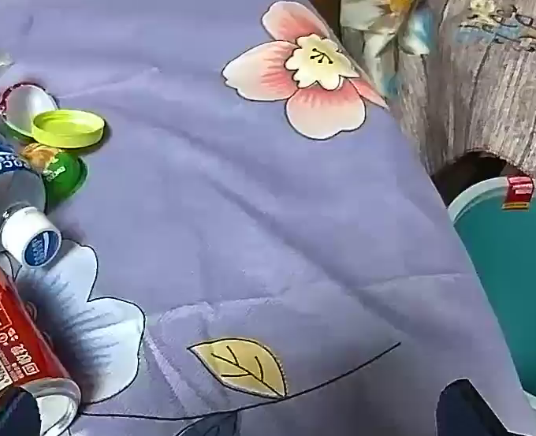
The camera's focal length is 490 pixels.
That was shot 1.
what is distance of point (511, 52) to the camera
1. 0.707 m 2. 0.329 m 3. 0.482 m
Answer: 3
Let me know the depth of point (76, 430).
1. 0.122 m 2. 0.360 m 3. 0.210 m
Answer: 3
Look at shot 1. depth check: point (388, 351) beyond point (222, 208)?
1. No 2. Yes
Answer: 1
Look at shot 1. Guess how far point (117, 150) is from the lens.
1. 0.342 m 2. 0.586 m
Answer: 1
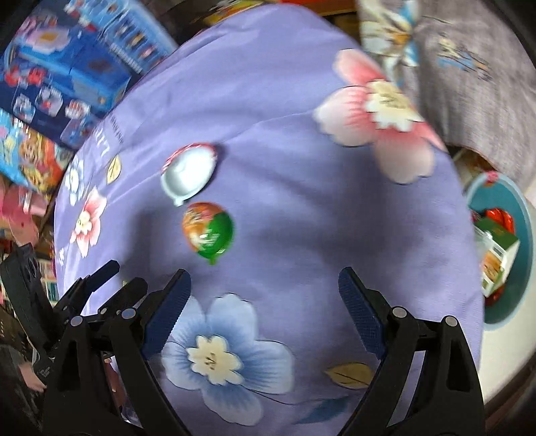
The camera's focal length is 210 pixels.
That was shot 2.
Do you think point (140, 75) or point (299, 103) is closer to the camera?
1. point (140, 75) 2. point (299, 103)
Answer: 2
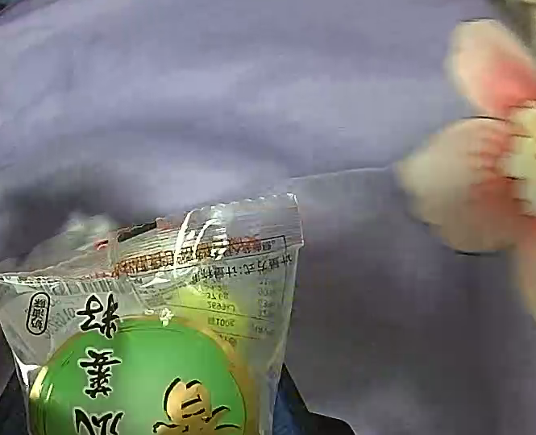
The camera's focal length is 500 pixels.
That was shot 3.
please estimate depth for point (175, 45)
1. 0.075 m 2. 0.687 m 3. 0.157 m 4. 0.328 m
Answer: 4
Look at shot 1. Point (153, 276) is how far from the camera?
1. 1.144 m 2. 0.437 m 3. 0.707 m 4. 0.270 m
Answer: 4
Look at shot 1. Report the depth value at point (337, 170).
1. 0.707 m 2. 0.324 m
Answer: 2
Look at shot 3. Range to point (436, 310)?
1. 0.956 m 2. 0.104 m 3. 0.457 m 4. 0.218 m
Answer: 4
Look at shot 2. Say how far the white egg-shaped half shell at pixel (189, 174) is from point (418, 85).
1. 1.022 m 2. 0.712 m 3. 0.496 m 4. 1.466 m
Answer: 3
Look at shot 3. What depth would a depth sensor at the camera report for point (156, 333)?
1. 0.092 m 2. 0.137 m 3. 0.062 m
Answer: 1
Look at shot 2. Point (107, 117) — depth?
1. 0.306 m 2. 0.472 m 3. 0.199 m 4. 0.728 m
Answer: 1
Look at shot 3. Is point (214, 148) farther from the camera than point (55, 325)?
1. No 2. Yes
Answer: 2
